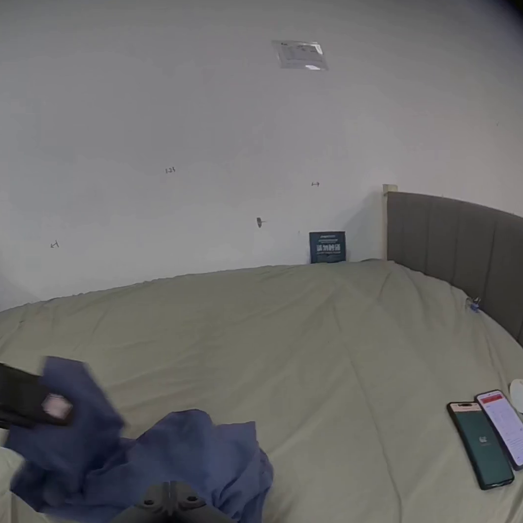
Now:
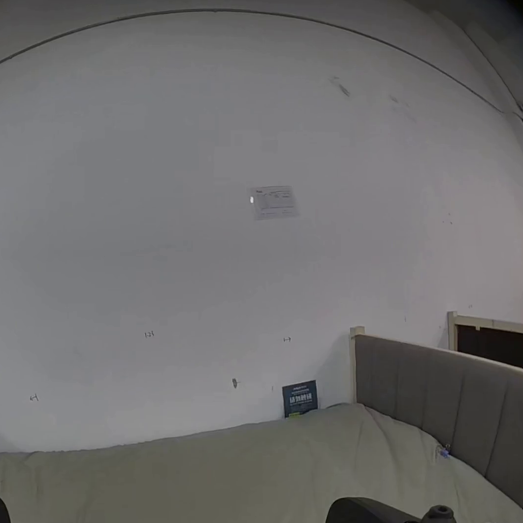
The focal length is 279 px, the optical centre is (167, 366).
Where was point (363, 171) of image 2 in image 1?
[398, 47]
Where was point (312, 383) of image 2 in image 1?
[341, 234]
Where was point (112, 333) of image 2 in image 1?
[131, 171]
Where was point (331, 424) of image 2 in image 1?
[356, 268]
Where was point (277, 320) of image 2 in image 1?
[304, 164]
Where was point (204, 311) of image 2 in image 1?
[226, 148]
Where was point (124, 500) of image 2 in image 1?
[137, 315]
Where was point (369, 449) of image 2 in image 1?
[395, 289]
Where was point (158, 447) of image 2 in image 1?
[177, 280]
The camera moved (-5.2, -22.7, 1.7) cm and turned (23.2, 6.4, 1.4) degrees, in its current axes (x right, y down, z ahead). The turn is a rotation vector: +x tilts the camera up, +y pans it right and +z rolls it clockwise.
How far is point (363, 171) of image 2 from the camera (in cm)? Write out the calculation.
Same point in image 1: (398, 47)
Lens distortion: too large to triangulate
Depth by eye: about 99.0 cm
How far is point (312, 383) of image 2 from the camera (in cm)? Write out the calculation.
Same point in image 1: (341, 234)
Lens distortion: too large to triangulate
Depth by eye: about 122.2 cm
